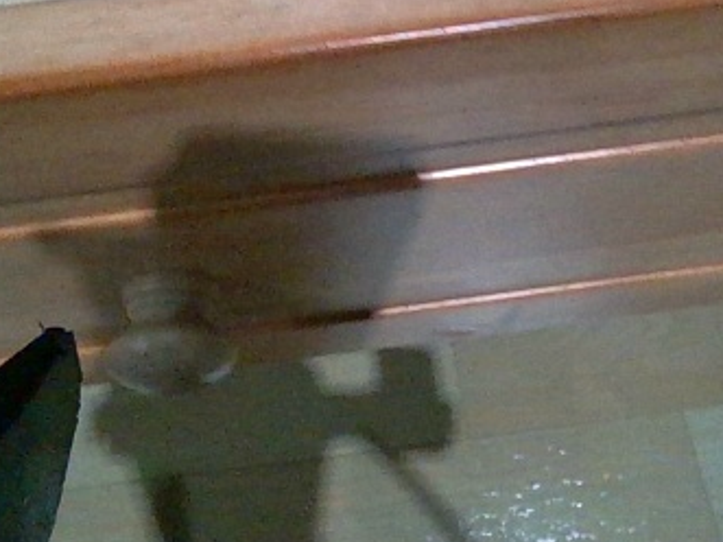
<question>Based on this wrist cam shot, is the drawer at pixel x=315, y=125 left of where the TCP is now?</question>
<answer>Yes</answer>
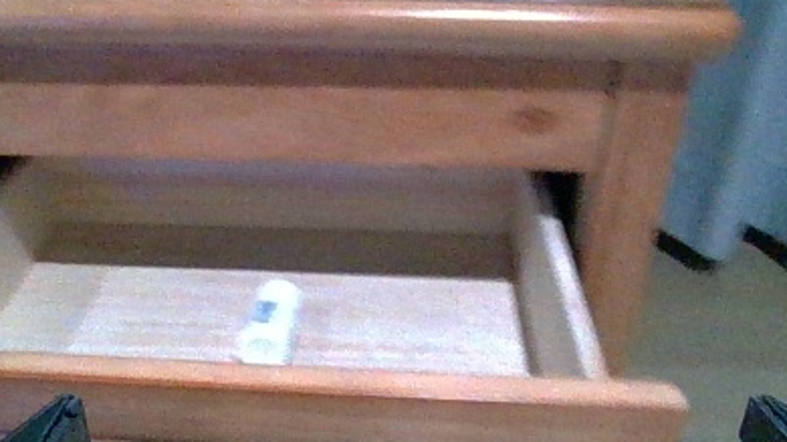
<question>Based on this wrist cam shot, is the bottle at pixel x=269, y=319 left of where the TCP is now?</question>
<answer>Yes</answer>
